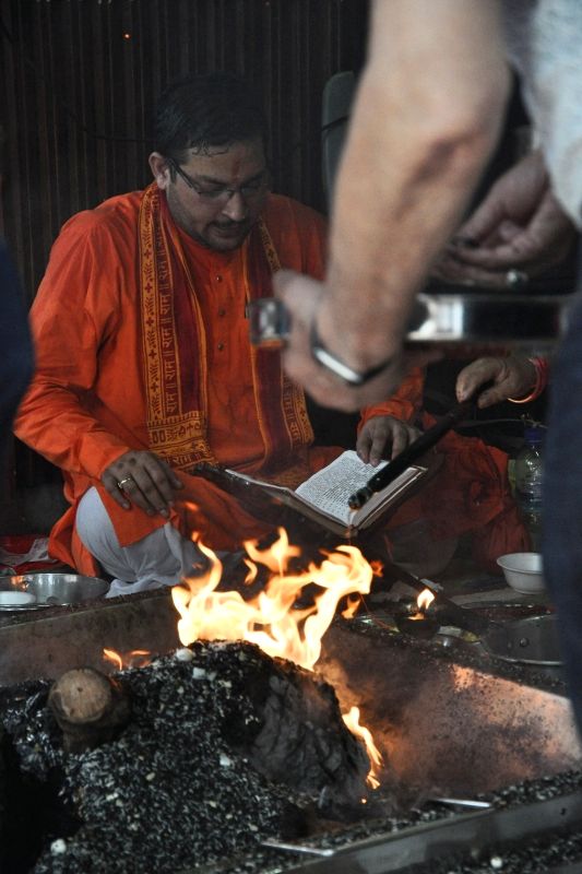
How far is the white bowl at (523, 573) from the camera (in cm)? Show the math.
Edges: (497, 563), (542, 563)
Actual size ≈ 17.0 cm
Apparent size = 542 - 497 = 45 px
Focal length ≈ 1120 px
Distance from the camera = focal length · actual size / apparent size = 1120 · 17.0 / 45 = 423.1 cm
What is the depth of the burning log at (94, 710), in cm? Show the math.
Edges: (81, 668), (81, 752)
Actual size ≈ 16.3 cm
Apparent size = 752 - 668 = 84 px
Distance from the camera = focal length · actual size / apparent size = 1120 · 16.3 / 84 = 217.3 cm
